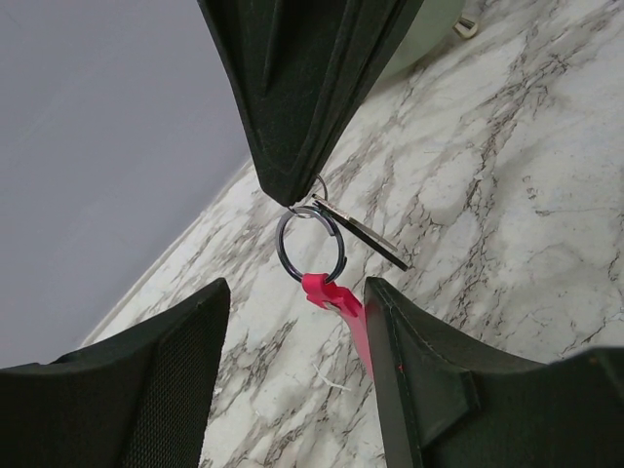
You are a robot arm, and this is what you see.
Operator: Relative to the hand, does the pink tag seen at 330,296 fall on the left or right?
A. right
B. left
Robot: A
